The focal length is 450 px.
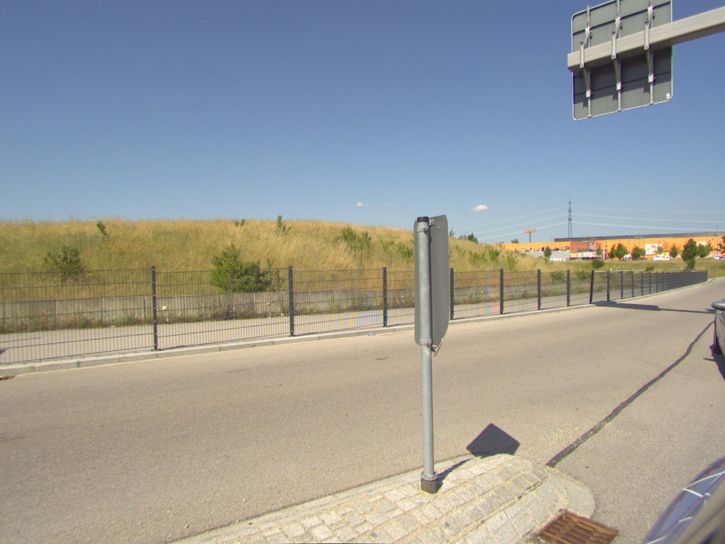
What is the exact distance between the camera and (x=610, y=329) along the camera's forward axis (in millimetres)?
11196

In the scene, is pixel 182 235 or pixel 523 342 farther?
pixel 182 235

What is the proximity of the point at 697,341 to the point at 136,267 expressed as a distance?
1684 centimetres

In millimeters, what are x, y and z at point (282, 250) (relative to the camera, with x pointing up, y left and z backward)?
(987, 3683, -20579)

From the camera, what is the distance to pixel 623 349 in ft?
28.3

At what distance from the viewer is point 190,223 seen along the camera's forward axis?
24714mm

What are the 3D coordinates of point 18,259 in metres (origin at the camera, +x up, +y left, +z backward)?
(0.41, 11.61, -14.53)

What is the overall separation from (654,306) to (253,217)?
88.4ft

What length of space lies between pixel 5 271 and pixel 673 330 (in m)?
19.6

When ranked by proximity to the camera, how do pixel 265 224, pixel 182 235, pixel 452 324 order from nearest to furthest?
pixel 452 324 → pixel 182 235 → pixel 265 224

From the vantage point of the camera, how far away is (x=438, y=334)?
973cm

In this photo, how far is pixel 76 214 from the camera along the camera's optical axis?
2294 centimetres

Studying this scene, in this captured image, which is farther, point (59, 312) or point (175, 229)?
point (175, 229)

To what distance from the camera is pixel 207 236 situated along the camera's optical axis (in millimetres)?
21767

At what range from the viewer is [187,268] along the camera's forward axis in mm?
17185

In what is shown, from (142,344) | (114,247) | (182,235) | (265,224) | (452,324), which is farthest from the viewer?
(265,224)

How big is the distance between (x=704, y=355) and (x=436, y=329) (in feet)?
15.9

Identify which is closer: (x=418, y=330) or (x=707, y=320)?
(x=418, y=330)

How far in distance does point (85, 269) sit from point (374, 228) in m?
23.6

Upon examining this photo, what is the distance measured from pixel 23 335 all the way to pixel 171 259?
28.9ft

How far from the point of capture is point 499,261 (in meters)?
39.7

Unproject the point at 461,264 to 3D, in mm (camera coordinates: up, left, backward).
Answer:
(531, -7085, -32674)

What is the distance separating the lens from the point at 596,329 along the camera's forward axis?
1118 cm
